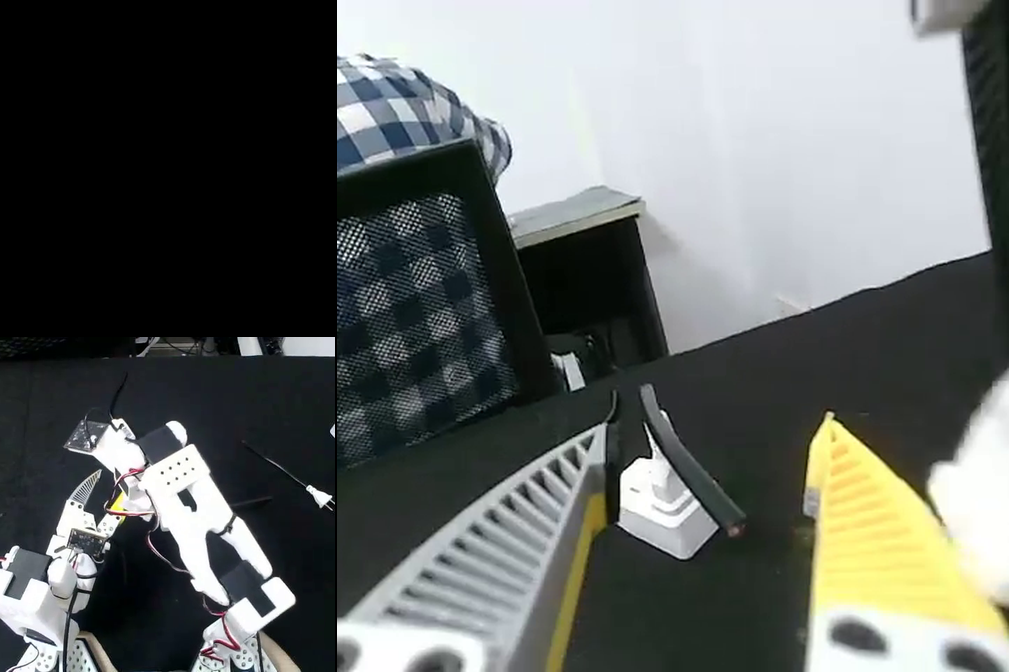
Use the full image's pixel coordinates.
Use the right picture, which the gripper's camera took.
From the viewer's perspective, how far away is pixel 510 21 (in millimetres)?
1472

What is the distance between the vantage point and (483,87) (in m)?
1.519

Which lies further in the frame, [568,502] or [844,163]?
[844,163]

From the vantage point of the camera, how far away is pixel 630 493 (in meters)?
0.261

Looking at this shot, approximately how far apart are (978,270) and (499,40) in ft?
4.500

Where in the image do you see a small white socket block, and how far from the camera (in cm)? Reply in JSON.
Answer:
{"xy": [664, 516], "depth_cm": 24.4}

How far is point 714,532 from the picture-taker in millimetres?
255

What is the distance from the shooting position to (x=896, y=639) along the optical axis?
3.05 inches

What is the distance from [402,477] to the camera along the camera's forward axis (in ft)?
1.190

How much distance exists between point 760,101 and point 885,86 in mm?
391

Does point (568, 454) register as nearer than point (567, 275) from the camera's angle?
Yes

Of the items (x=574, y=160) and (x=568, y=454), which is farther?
(x=574, y=160)

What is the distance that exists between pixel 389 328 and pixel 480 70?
116.8 centimetres

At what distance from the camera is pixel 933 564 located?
0.090 m

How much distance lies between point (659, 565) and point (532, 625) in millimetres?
174

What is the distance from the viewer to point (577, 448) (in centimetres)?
12.1

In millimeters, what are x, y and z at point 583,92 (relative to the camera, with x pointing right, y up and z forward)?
(-219, 597, 1549)

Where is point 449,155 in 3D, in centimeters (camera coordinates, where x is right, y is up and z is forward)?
(-17.9, 14.5, 50.2)
